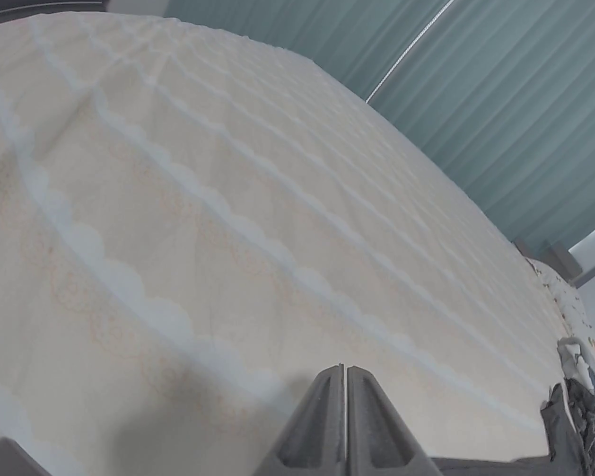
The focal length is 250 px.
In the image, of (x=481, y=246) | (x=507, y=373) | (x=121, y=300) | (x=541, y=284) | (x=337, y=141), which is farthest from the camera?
(x=541, y=284)

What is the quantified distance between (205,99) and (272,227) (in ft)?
0.604

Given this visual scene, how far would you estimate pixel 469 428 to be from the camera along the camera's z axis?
13.5 centimetres

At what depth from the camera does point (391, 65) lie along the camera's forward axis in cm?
110.0

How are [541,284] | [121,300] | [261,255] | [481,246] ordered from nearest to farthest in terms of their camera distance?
1. [121,300]
2. [261,255]
3. [481,246]
4. [541,284]

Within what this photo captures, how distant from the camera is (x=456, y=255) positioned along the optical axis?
1.143 feet

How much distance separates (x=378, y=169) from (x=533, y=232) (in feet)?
5.290

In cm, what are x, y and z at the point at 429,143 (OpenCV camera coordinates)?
(73.8, -55.7, 122.1)

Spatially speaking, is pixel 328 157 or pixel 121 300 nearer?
pixel 121 300

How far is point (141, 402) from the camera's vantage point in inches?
3.13

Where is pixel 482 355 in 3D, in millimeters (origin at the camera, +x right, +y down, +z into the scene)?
(204, 134, 209)

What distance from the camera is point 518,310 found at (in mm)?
378

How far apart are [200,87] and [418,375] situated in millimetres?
367

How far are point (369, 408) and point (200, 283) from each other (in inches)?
3.91

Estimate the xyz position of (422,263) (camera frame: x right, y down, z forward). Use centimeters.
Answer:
(14.9, 3.0, 26.7)

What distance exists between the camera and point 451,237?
0.389 m

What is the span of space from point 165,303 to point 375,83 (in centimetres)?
147.5

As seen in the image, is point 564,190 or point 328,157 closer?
point 328,157

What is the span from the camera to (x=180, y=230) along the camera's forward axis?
14.0cm

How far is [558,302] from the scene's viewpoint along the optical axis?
0.686 meters

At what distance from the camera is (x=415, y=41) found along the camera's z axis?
0.983m

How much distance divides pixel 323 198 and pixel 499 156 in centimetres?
146.4

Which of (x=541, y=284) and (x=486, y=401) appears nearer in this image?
(x=486, y=401)
